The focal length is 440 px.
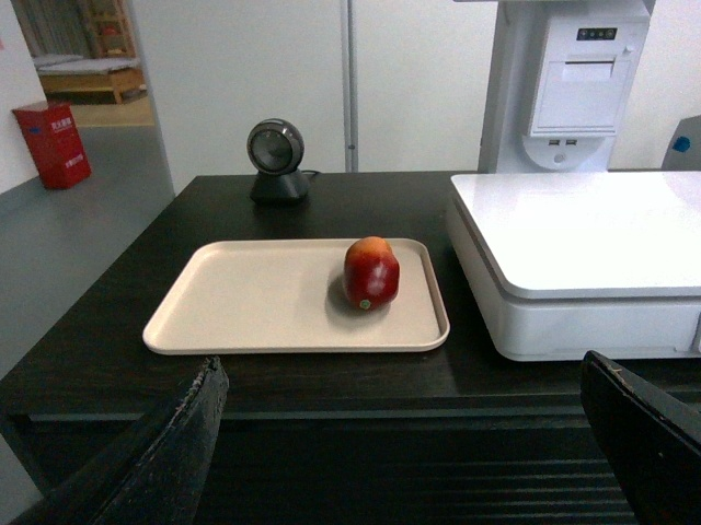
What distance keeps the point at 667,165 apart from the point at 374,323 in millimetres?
567

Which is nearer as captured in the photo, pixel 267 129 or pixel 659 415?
pixel 659 415

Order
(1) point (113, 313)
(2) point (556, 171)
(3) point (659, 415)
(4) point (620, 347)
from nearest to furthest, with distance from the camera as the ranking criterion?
1. (3) point (659, 415)
2. (4) point (620, 347)
3. (1) point (113, 313)
4. (2) point (556, 171)

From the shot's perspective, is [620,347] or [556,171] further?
[556,171]

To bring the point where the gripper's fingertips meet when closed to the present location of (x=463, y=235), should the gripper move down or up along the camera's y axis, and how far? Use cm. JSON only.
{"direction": "up", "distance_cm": 6.4}

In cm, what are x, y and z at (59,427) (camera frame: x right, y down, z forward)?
(-27.2, 14.1, 39.2)

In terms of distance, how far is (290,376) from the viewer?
0.397 m

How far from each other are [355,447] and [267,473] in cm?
9.0

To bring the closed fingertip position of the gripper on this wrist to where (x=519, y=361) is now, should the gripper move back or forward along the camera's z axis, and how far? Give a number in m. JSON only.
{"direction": "forward", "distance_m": 0.305}

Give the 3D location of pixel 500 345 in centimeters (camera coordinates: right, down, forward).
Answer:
(12.2, 6.5, 38.7)

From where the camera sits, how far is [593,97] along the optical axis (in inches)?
22.74

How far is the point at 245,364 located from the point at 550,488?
0.317 m

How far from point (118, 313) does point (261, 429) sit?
223 mm

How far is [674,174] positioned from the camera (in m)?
0.583

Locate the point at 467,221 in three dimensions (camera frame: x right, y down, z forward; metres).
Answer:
(0.119, -0.057, 0.497)

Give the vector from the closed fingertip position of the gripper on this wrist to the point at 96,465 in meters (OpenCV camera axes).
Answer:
(-0.050, 0.008, -0.032)

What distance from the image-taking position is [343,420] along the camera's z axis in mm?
383

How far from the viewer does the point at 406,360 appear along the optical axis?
412 mm

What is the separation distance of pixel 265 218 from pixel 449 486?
1.531 ft

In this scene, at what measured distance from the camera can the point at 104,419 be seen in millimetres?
387

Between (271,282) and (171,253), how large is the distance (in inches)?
6.95

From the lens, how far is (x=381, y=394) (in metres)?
0.378

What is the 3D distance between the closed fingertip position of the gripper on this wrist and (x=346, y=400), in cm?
29.0

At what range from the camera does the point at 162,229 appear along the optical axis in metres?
0.672

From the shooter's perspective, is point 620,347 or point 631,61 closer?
point 620,347

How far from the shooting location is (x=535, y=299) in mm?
363

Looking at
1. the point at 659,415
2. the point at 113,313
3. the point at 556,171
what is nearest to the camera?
the point at 659,415
